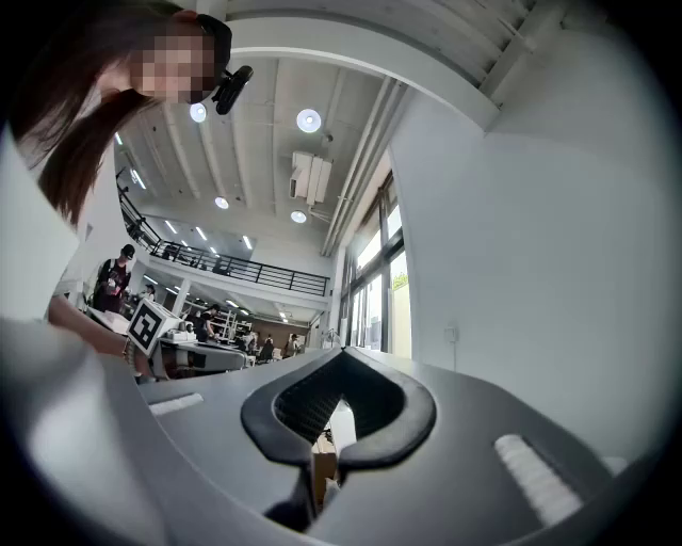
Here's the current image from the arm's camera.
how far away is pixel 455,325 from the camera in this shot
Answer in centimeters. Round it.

82 cm

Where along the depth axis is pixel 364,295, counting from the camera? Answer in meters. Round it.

3.29 m

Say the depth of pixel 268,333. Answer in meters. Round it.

5.76 m

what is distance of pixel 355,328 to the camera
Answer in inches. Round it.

132 in

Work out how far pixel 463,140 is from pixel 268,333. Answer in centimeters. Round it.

718 cm

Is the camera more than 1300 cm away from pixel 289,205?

Nope

